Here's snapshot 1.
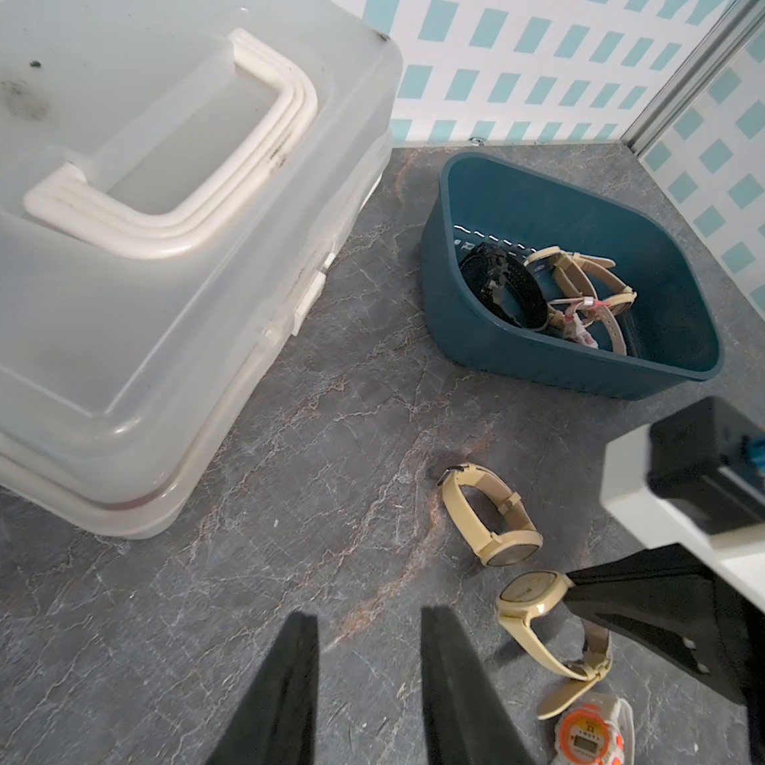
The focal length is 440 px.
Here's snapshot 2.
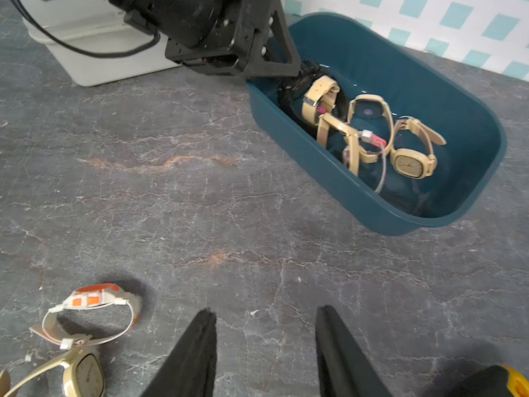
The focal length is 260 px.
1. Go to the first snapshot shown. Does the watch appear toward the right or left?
right
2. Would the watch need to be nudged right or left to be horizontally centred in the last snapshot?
right
